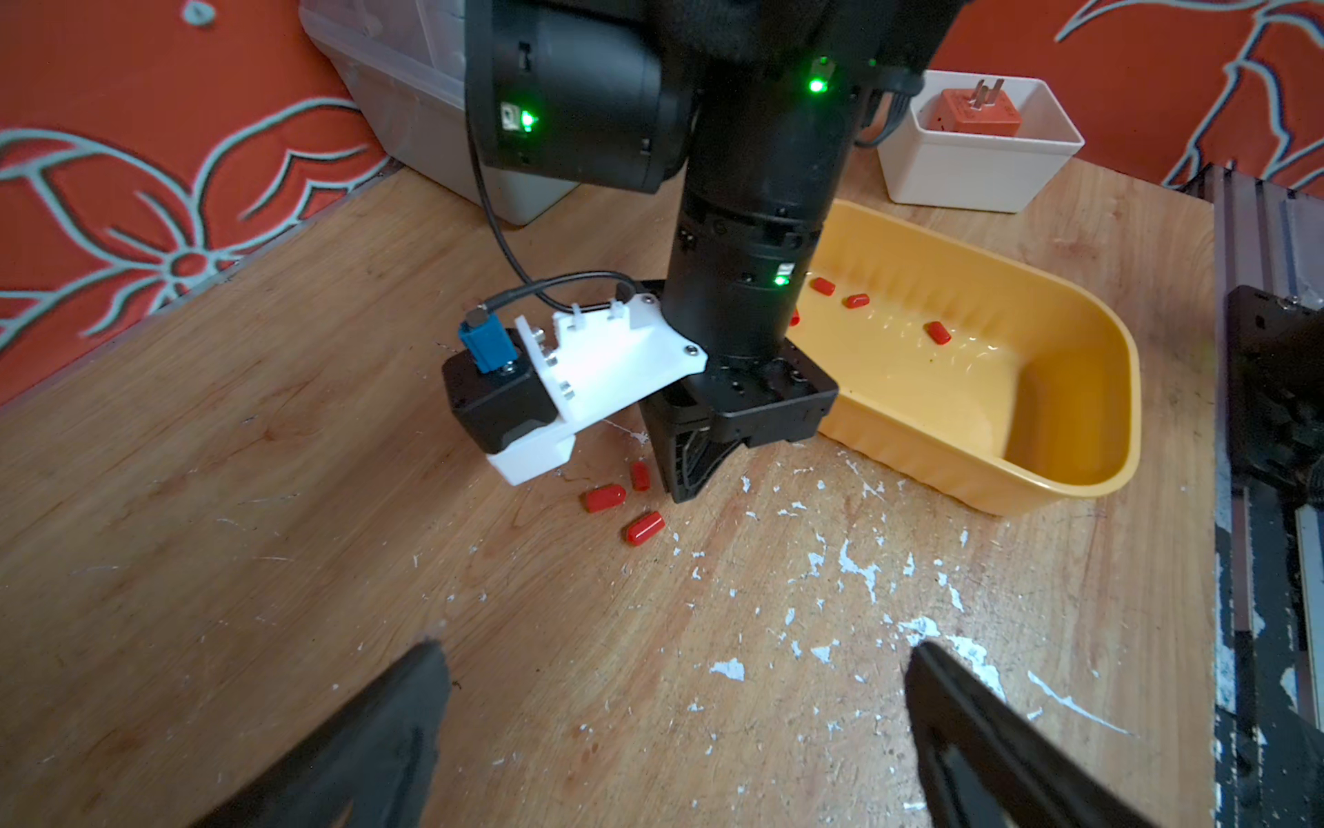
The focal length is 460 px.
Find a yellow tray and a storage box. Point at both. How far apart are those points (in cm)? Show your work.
Yellow tray: pixel (1004, 415), depth ≈ 33.7 cm
Storage box: pixel (940, 168), depth ≈ 42.7 cm
Offset in the image plane ≈ 21.1 cm
Depth offset = 42.7 − 33.7 = 9.0 cm
Straight-line distance = √(offset in the image plane² + depth offset²) = √(21.1² + 9.0²) = 22.9 cm
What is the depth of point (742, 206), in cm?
16.2
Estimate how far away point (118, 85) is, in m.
0.312
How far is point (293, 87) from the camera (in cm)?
39.0
